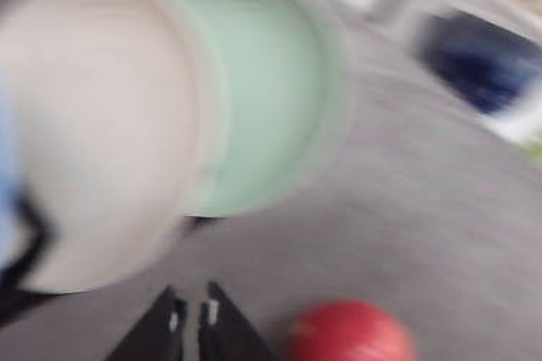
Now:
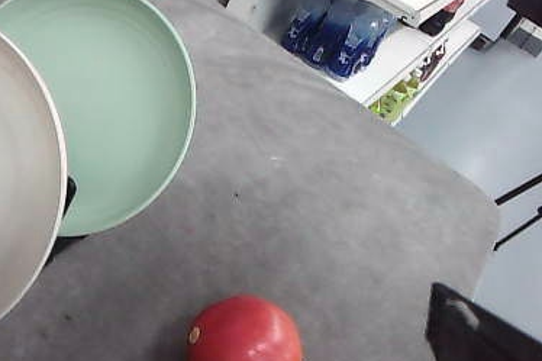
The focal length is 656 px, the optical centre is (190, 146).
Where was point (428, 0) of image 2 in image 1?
out of view
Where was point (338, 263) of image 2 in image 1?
[458, 293]
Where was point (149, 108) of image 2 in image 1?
[292, 106]
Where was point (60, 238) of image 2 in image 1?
[190, 214]
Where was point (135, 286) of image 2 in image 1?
[252, 272]
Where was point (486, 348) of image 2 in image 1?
on the gripper
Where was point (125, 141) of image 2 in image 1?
[263, 134]
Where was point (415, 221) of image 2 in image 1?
out of view
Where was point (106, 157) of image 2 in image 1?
[244, 147]
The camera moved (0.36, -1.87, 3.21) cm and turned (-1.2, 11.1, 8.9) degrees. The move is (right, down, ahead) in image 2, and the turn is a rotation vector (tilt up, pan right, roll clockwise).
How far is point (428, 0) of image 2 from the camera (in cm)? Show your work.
Match in image 1: out of view, so can't triangulate
Depth by eye: about 169.1 cm
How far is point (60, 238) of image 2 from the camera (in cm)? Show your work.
Match in image 1: (190, 214)
Lens distortion: small
Without the rotation = (190, 214) rotated by (1.2, -11.1, -8.9) degrees = (72, 210)
Disparity in y = 210 - 238 = -28 px
Pixels from centre = 210 - 146 = 64 px
Depth = (focal length * move down - pixels from centre * move ahead) / disparity = (656 * (-1.87) - 64 * 3.21) / (-28) = (-1226.72 - 205.44) / (-28) = -1432.16 / (-28) = 51.1 cm
